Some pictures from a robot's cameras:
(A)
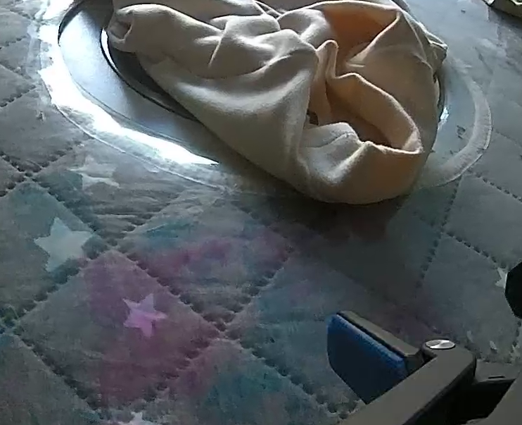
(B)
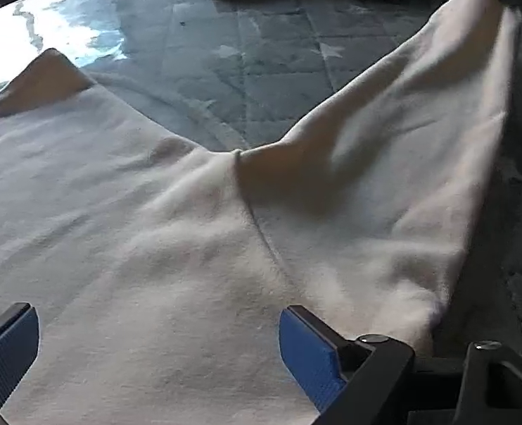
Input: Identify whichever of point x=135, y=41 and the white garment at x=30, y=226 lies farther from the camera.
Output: point x=135, y=41
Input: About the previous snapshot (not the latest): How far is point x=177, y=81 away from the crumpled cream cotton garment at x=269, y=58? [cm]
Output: approx. 5.2 cm
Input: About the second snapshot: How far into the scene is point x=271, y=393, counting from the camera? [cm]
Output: approx. 15.5 cm
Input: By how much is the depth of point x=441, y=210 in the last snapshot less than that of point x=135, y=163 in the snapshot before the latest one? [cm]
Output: 3.6 cm
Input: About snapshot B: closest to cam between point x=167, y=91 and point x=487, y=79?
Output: point x=487, y=79
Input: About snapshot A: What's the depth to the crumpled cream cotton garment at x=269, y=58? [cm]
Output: approx. 26.3 cm
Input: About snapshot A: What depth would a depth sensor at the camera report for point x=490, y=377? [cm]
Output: approx. 8.9 cm
